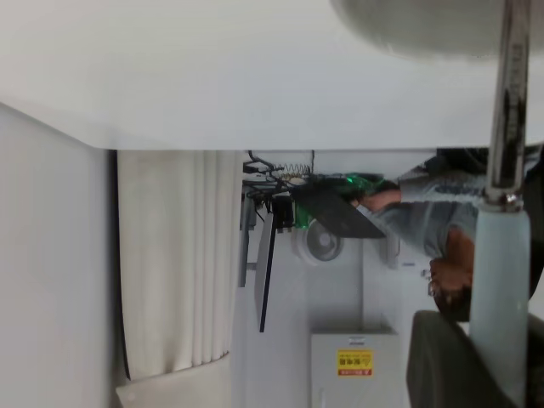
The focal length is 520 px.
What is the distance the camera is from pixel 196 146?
2.294ft

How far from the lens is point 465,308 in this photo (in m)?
1.928

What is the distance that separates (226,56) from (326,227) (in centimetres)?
163.3

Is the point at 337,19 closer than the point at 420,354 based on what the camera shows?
No

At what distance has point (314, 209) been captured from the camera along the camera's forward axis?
1933 mm

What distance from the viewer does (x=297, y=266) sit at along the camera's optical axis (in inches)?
125.41

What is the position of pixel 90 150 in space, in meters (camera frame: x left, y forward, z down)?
(0.234, 0.684, -0.078)

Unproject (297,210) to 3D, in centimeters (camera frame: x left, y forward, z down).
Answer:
(-12.8, 230.1, 0.6)

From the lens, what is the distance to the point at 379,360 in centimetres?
314.5

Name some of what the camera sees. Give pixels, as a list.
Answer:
- spoon (501, 254)

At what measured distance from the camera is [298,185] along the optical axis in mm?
1851

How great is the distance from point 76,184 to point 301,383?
9.123 feet

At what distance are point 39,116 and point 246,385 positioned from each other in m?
2.886

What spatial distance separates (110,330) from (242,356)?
2.506 m

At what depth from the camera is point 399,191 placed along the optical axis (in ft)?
5.637

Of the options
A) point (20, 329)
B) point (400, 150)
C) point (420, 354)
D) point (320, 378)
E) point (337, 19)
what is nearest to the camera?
point (420, 354)

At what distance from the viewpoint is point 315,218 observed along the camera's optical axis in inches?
77.82
